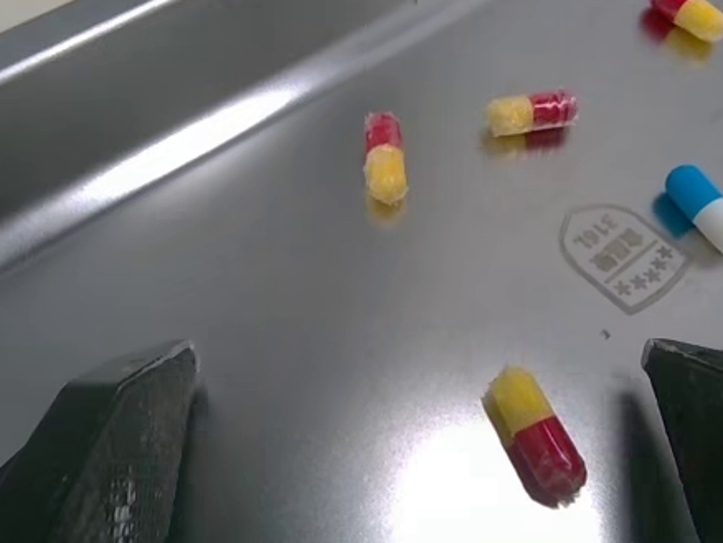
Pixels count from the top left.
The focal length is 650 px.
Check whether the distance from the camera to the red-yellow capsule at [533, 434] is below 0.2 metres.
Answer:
yes
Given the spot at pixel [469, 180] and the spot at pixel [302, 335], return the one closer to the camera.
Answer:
spot at pixel [302, 335]
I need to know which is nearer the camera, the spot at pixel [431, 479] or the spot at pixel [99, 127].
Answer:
spot at pixel [431, 479]
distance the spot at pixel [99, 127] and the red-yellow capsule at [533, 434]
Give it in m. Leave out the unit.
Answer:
0.096
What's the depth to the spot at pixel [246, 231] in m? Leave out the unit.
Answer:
0.123
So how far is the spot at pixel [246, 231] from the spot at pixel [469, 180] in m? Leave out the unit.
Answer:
0.045
